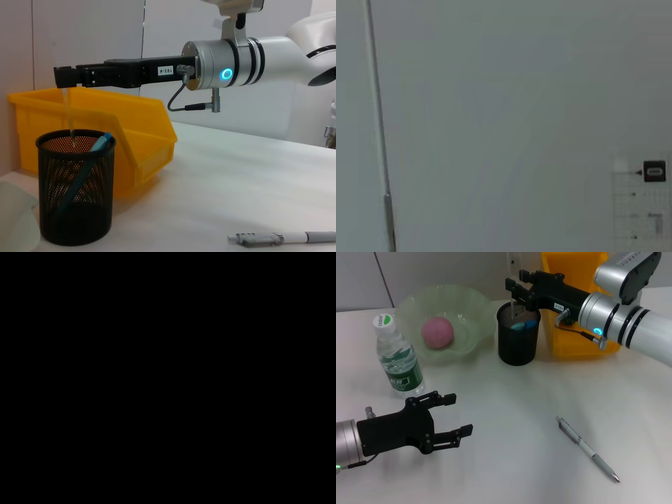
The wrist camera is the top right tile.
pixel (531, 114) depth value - 14.8 inches
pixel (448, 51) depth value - 16.0 inches
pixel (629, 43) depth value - 13.1 inches
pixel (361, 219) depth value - 18.8 inches
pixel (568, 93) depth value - 14.1 inches
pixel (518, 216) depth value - 15.4 inches
